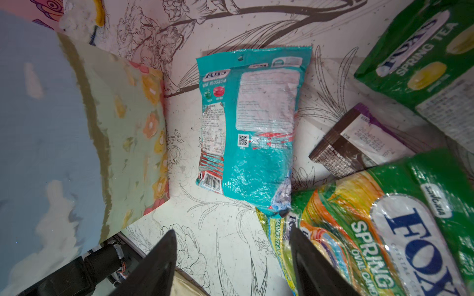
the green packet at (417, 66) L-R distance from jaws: Right 5in.
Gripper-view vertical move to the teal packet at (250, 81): Up.
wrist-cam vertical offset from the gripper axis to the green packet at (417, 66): Up 3in.
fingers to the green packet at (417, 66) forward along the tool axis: 2in.
